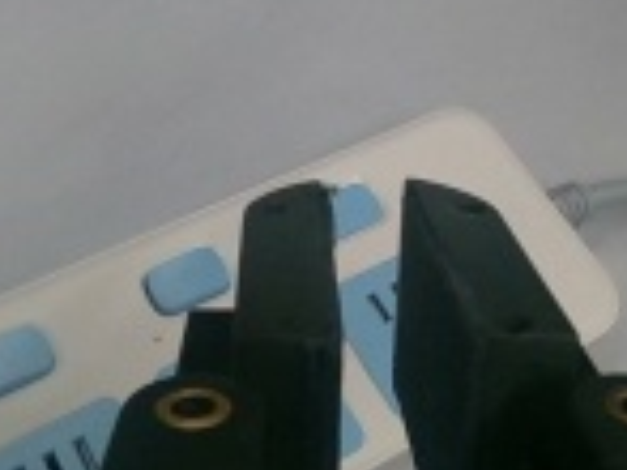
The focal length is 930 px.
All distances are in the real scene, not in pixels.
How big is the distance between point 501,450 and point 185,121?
0.199m

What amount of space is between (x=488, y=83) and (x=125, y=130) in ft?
0.368

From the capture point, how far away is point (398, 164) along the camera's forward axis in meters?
0.232

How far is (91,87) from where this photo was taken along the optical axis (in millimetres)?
265

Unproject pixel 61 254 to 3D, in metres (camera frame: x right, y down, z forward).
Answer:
(-0.065, 0.005, 0.238)

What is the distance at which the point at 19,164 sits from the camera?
0.249 meters

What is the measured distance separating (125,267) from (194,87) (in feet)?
0.266

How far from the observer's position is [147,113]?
0.864 ft

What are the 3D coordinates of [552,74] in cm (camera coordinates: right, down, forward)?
(7.5, -5.1, 29.4)

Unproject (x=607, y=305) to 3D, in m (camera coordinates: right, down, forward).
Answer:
(0.069, 0.016, 0.222)

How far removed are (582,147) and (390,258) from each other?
95mm

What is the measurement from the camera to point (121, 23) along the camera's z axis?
0.277 metres

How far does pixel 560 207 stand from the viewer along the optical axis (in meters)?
0.245

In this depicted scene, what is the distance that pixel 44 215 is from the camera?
243mm

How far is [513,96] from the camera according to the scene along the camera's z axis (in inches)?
11.30

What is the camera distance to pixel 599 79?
0.296m
